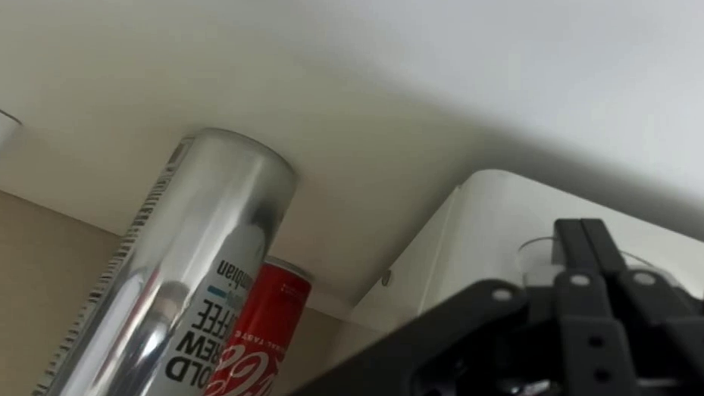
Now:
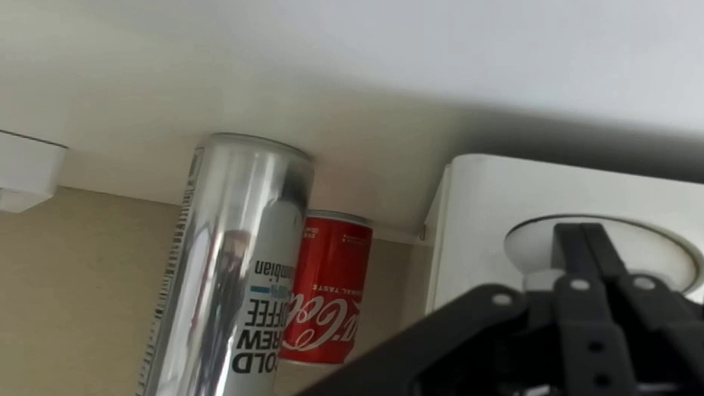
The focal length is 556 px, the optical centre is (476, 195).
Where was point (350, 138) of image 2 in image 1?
[351, 155]
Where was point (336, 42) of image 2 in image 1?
[403, 28]
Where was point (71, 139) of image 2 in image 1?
[32, 113]
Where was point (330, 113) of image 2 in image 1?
[349, 117]
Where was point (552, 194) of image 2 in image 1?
hidden
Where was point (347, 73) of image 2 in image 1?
[394, 67]
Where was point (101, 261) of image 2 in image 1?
out of view
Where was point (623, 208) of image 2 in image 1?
hidden
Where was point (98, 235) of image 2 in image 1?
out of view
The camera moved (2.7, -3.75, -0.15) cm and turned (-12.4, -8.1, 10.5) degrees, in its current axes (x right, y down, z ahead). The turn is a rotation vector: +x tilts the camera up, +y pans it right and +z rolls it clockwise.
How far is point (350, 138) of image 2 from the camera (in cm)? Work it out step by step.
Same point in image 1: (351, 155)
Lens distortion: small
Corrected for the turn = (351, 155) rotated by (12.4, 8.1, -10.5) degrees = (412, 50)
Disparity in y = 50 - 138 = -88 px
Pixels from centre = 50 - 195 = -145 px
Depth = (focal length * move down - pixels from centre * move ahead) / disparity = (556 * (-3.75) - (-145) * (-0.15)) / (-88) = (-2085 - 21.75) / (-88) = -2106.75 / (-88) = 23.9 cm
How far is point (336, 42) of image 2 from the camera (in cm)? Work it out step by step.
Same point in image 1: (403, 28)
Lens distortion: small
Corrected for the turn = (403, 28) rotated by (12.4, 8.1, -10.5) degrees = (436, -100)
Disparity in y = -100 - 42 = -142 px
Pixels from centre = -100 - 195 = -295 px
Depth = (focal length * move down - pixels from centre * move ahead) / disparity = (556 * (-3.75) - (-295) * (-0.15)) / (-142) = (-2085 - 44.25) / (-142) = -2129.25 / (-142) = 15.0 cm
